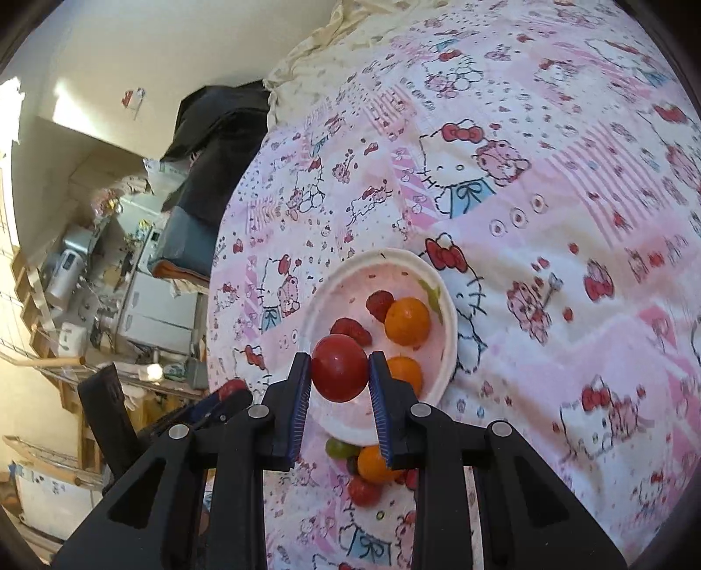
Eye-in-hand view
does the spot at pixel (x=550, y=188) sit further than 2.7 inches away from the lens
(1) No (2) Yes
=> 2
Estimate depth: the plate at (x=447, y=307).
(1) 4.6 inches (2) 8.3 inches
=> 2
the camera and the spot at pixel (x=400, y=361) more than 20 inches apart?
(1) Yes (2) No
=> 2
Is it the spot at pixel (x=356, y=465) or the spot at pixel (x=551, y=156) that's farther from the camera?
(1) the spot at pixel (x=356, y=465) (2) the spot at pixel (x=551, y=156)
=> 1
